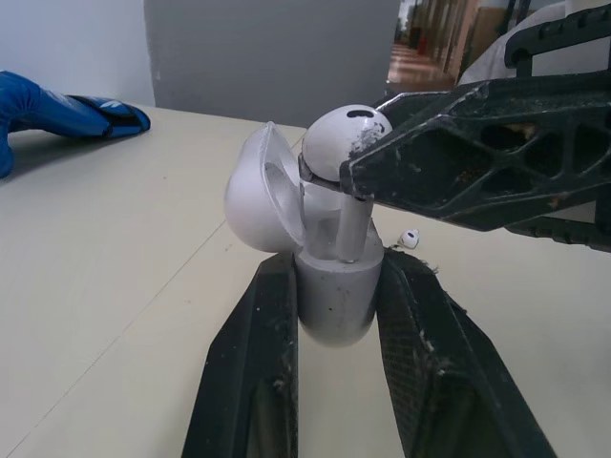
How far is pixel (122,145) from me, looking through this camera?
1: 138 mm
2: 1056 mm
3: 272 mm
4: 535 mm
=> 4
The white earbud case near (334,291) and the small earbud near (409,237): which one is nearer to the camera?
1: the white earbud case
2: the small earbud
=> 1
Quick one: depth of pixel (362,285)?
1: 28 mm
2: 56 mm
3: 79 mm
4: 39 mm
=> 3
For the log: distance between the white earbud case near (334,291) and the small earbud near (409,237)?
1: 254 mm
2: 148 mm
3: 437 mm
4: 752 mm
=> 1
